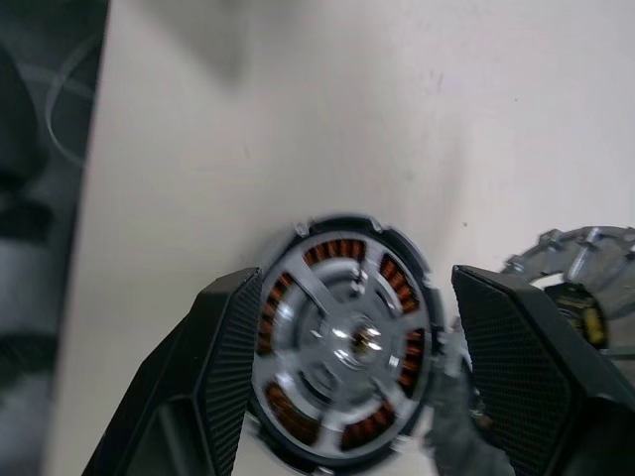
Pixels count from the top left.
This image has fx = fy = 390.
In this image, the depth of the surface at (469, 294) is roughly 9.4 centimeters.
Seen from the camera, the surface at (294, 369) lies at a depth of 12.0 centimeters.
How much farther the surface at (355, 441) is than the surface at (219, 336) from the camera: 5.3 centimeters.
